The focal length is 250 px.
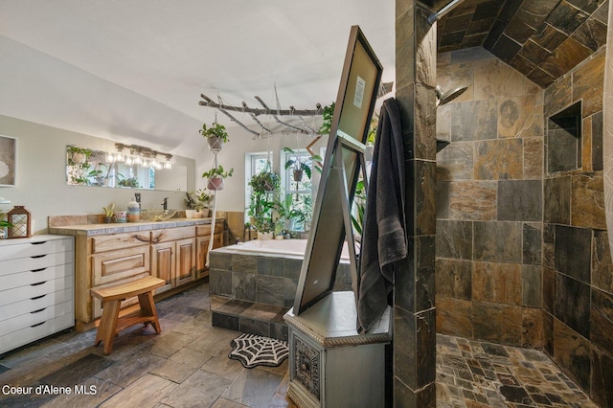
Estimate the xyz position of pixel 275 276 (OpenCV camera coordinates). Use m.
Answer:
(-0.30, 0.70, 2.38)

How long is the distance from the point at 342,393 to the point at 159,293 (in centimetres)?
277

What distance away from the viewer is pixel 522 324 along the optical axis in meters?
1.89

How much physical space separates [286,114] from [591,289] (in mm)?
2888

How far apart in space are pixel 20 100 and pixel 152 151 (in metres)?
1.48

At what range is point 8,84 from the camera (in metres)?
2.19

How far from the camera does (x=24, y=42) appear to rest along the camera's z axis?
2.02 metres

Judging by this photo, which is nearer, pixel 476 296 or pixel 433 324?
pixel 433 324

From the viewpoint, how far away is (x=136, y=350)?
2.06 metres

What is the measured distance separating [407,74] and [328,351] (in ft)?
4.39

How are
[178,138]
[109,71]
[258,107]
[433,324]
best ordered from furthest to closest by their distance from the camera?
[178,138] → [258,107] → [109,71] → [433,324]

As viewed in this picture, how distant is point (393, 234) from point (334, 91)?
2400 mm

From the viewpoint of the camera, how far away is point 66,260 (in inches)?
93.0

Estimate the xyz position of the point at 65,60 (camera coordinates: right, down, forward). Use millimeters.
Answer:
(-2227, -1324, 2289)

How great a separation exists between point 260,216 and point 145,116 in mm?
2049

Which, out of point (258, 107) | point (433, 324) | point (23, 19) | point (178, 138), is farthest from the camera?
point (178, 138)

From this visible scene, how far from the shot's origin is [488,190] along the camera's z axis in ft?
6.41

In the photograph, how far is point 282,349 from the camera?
6.63 feet

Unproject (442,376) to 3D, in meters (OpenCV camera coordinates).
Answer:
(0.89, 1.13, 1.62)

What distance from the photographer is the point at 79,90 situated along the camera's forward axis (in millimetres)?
2590

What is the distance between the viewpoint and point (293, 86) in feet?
9.25

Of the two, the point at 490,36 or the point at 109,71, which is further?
the point at 109,71
